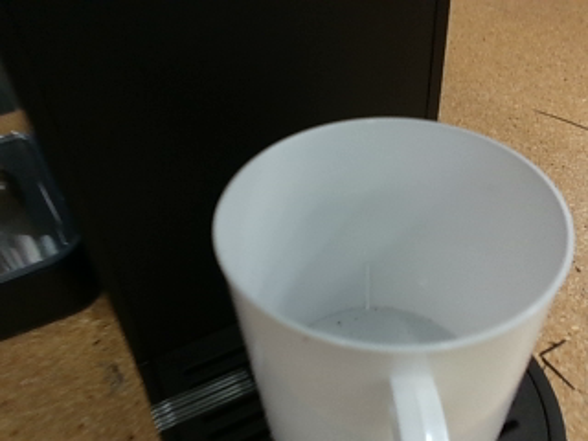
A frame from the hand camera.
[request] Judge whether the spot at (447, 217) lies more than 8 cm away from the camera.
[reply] yes
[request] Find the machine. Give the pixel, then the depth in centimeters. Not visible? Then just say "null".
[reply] (221, 111), 14.8 cm
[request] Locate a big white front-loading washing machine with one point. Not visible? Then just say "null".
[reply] null
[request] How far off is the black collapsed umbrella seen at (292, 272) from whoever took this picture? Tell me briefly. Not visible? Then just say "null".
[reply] null
